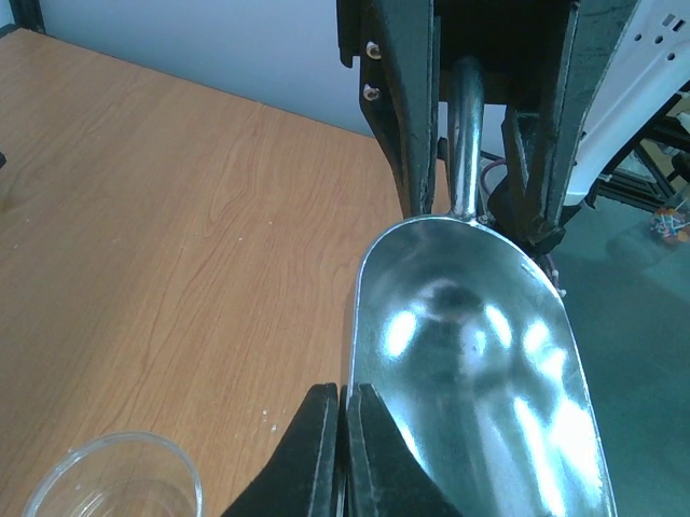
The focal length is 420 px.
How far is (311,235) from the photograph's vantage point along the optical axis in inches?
20.56

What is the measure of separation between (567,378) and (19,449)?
1.173 ft

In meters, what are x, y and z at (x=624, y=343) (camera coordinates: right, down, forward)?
(0.374, 0.108, 0.550)

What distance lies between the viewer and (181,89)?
0.655m

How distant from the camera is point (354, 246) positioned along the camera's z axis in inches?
20.91

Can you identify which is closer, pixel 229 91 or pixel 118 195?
pixel 118 195

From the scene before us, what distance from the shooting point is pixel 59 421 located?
315 mm

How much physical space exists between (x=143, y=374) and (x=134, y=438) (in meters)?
0.122

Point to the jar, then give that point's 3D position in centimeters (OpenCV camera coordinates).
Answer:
(119, 484), at (-15.9, 16.1, 30.0)

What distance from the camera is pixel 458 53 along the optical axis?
0.490 feet

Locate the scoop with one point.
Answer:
(475, 355)

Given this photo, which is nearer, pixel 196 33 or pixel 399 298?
pixel 399 298

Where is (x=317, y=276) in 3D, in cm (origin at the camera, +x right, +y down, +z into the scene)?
(-2.6, 1.8, 48.1)

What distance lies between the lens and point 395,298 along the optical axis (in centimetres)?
12.8

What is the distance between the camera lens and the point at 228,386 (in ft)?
1.212

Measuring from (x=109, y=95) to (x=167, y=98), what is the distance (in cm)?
7.8

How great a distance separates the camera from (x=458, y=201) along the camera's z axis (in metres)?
0.121

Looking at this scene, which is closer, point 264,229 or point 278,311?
point 278,311
